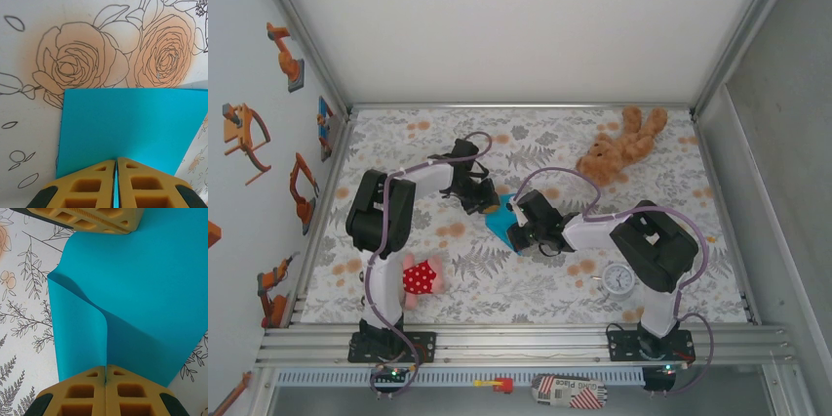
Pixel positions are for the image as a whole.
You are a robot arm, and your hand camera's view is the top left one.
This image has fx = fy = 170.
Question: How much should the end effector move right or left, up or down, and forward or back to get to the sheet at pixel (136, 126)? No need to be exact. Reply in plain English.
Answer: Should be 0 inches to the right, 1 inch up and 0 inches forward.

